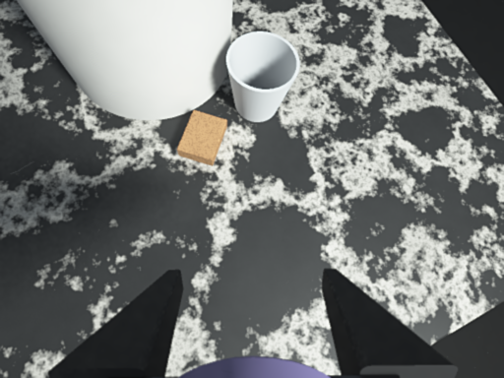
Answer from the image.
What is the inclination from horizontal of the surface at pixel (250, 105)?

approx. 81 degrees

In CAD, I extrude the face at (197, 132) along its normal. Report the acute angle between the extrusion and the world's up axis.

approx. 0 degrees

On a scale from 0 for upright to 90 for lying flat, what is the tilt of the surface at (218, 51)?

approx. 1 degree

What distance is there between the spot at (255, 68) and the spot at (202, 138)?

approx. 0.105 m

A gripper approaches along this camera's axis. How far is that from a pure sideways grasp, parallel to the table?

approx. 71 degrees

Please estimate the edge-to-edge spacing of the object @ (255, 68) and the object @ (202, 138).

approx. 0.021 m

